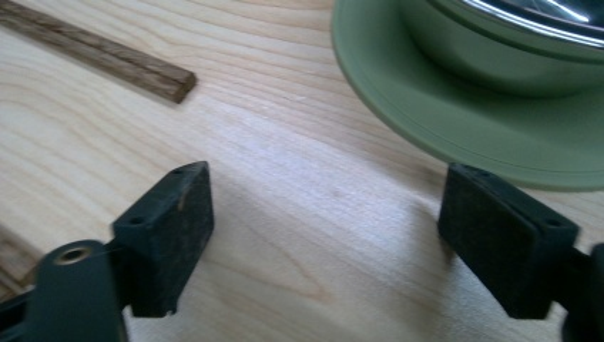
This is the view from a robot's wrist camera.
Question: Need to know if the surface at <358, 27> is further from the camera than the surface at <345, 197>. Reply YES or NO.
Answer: YES.

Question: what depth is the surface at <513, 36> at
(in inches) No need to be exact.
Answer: 3 inches.

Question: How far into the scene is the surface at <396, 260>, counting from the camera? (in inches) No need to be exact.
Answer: 4 inches.

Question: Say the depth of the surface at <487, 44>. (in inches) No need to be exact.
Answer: 4 inches.

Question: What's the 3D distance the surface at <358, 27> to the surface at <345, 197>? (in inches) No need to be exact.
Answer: 3 inches.

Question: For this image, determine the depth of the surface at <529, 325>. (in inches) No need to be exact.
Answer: 3 inches.

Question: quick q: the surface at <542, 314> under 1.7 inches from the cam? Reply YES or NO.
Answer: NO.

